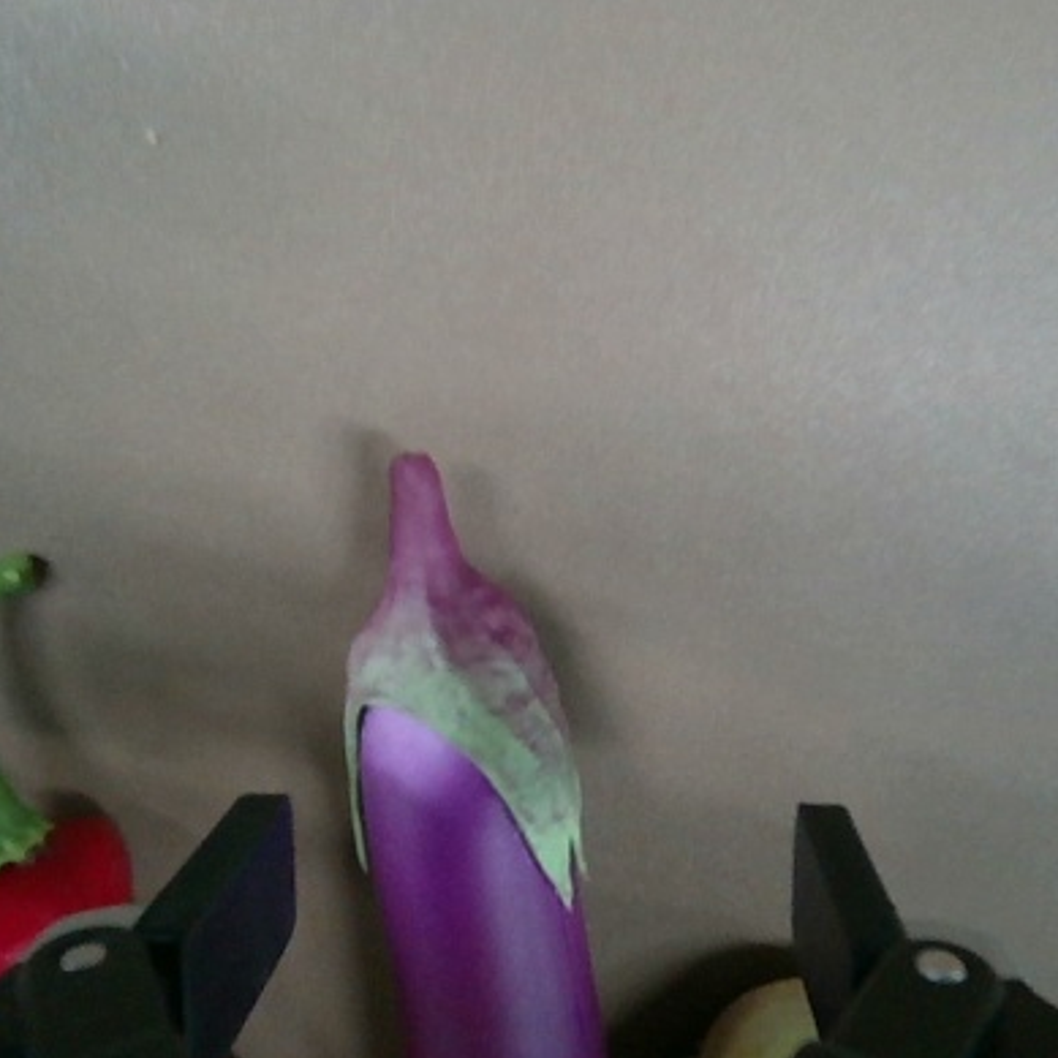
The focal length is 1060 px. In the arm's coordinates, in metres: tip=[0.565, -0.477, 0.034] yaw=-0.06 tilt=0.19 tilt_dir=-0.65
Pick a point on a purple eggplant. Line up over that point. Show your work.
Purple eggplant: pixel (471, 863)
Where the gripper would land: (543, 877)
Gap right in the image ≈ -0.010 m
Gap up in the image ≈ 0.004 m
Image right, in the arm's axes = (cos(yaw), sin(yaw)) = (cos(-0.06), sin(-0.06)) = (0.998, -0.060)
Image up, in the arm's axes = (-sin(yaw), cos(yaw)) = (0.060, 0.998)
Move = gap right · image right + gap up · image up = -0.010 · (0.998, -0.060) + 0.004 · (0.060, 0.998) = (-0.010, 0.005) m
New position = tip + move = (0.565, -0.477) + (-0.010, 0.005) = (0.555, -0.472) m
Distance to move = √((-0.010)² + 0.005²) = 0.011 m
Lined up to begin with (within 0.02 m)? 0.011 < 0.02, so yes
